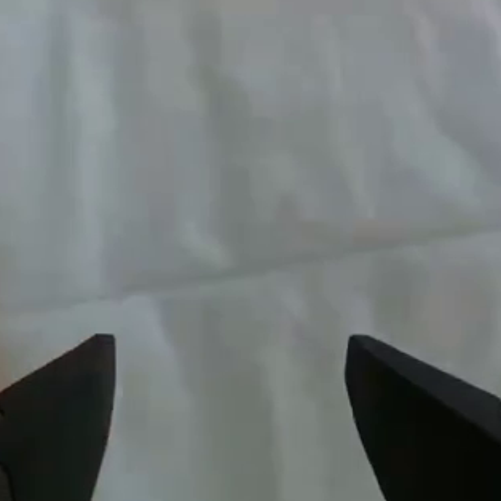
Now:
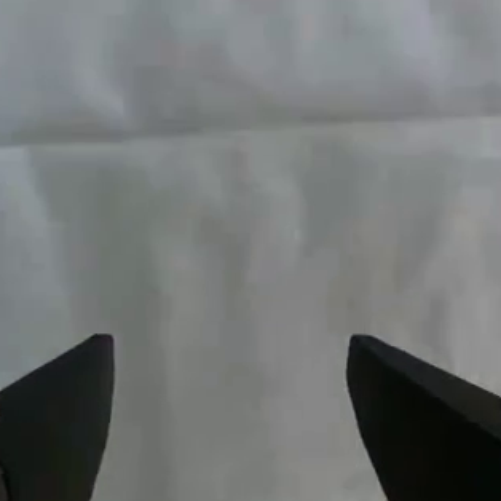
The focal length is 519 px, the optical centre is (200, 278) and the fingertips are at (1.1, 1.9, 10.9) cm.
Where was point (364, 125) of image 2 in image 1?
[417, 244]
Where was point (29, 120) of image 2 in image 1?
[152, 270]
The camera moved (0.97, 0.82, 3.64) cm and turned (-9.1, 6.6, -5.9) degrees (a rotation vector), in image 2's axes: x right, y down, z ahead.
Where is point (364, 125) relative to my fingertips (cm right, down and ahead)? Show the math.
Same point in image 1: (417, 244)
Lens distortion: small
Corrected for the turn = (417, 244) rotated by (9.1, -6.6, 5.9) degrees = (360, 182)
Shift in y = 182 − 125 = 57 px
Pixels from centre = 182 − 278 = -96 px
Depth = (focal length × move down − pixels from centre × move ahead) ÷ shift = (519 × 0.82 − (-96) × 3.64) ÷ 57 = (425.58 − (-349.44)) ÷ 57 = 775.02 ÷ 57 = 13.6 cm
Right of the camera = (x − centre x) × depth ÷ focal length = (364 − 200) × 13.6 ÷ 519 = 4.3 cm
Down from the camera = (y − centre y) × depth ÷ focal length = (125 − 278) × 13.6 ÷ 519 = -4.0 cm
From the fingertips = (right, down, depth) − fingertips = (4.3, -4.0, 13.6) − (1.1, 1.9, 10.9) = (3.2, -5.9, 2.7) cm
Is that point where the fingertips would close? no
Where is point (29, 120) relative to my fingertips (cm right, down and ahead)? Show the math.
Same point in image 1: (152, 270)
Lens distortion: small
Corrected for the turn = (152, 270) rotated by (9.1, -6.6, 5.9) degrees = (95, 178)
Shift in x = 95 − 29 = 66 px
Pixels from centre = 95 − 200 = -105 px
Depth = (focal length × move right − pixels from centre × move ahead) ÷ shift = (519 × 0.97 − (-105) × 3.64) ÷ 66 = (503.43 − (-382.2)) ÷ 66 = 885.63 ÷ 66 = 13.4 cm
Right of the camera = (x − centre x) × depth ÷ focal length = (29 − 200) × 13.4 ÷ 519 = -4.4 cm
Down from the camera = (y − centre y) × depth ÷ focal length = (120 − 278) × 13.4 ÷ 519 = -4.1 cm
From the fingertips = (right, down, depth) − fingertips = (-4.4, -4.1, 13.4) − (1.1, 1.9, 10.9) = (-5.5, -6.0, 2.5) cm
Is that point where the fingertips would close? no
